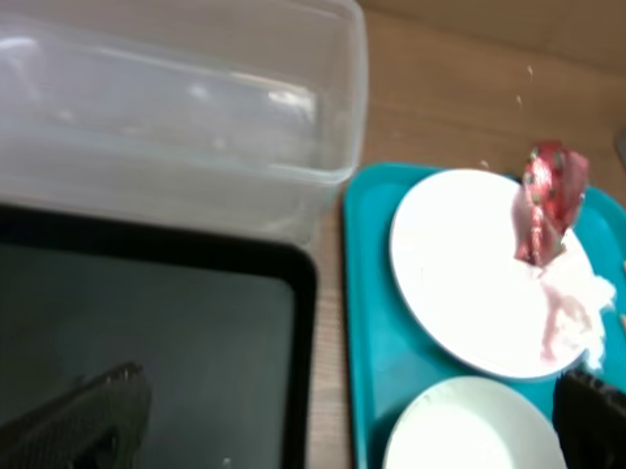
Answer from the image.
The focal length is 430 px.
The point at (x=440, y=237) or the point at (x=524, y=125): which one is nearer the camera?
[A] the point at (x=524, y=125)
[B] the point at (x=440, y=237)

[B]

how far away is the point at (x=119, y=180) from the camera in this shot
[A] 0.565 m
[B] 0.279 m
[C] 1.143 m

[B]

Work out how far the point at (x=46, y=368) is from the camera's viewpoint.
[A] 0.571 m
[B] 0.271 m

[B]

The point at (x=281, y=112): less than 0.2 m from camera?
[A] Yes
[B] No

[B]

Estimate how far from the lens the point at (x=461, y=312) is.
[A] 0.328 m
[B] 0.166 m

[A]

Tell me how far into the scene the point at (x=348, y=198) sits, measured from the camera.
[A] 0.353 m
[B] 0.618 m

[A]

